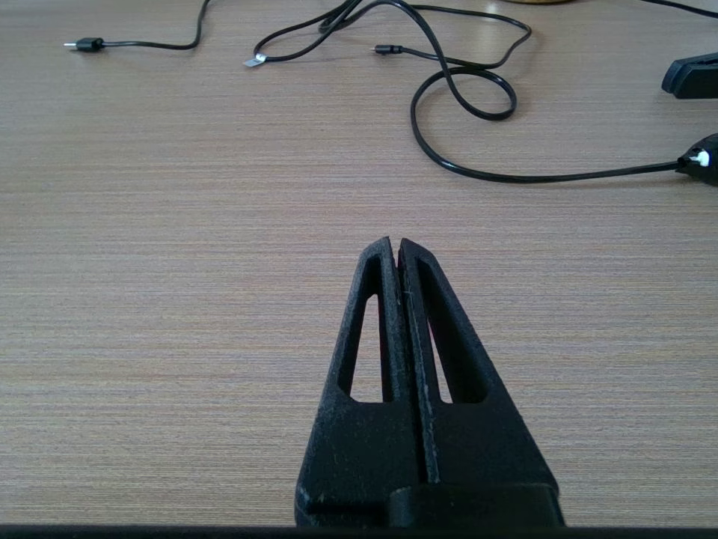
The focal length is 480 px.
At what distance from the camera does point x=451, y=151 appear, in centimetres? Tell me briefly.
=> Estimated at 29.7 centimeters.
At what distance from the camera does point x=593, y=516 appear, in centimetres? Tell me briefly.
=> Estimated at 16.4 centimeters.
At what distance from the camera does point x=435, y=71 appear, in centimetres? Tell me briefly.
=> Estimated at 36.1 centimeters.
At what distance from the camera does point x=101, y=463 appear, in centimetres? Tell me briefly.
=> Estimated at 17.7 centimeters.
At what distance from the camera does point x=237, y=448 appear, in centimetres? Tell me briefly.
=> Estimated at 18.0 centimeters.
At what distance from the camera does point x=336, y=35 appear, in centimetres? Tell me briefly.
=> Estimated at 40.0 centimeters.
